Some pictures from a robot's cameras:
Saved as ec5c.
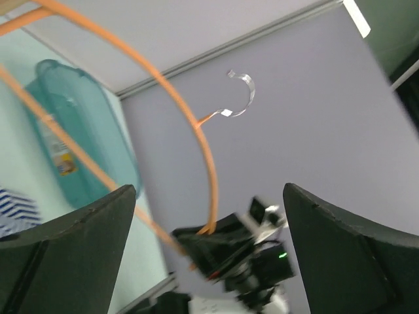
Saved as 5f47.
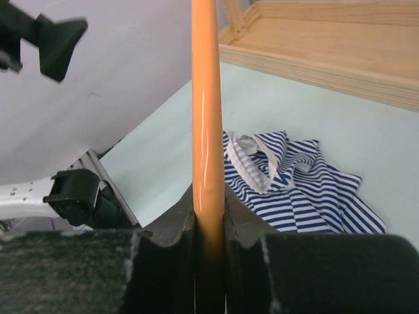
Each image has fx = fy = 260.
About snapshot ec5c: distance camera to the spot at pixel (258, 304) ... 46.5 cm
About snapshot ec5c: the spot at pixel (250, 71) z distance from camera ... 99.7 cm
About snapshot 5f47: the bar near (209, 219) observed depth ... 9.4 cm
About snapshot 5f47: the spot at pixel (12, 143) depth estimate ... 64.4 cm
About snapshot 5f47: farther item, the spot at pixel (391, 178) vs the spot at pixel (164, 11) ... the spot at pixel (164, 11)
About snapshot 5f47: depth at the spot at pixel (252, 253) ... 4.5 cm
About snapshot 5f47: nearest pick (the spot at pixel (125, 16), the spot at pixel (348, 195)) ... the spot at pixel (348, 195)
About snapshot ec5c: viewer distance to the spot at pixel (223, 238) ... 37.9 cm
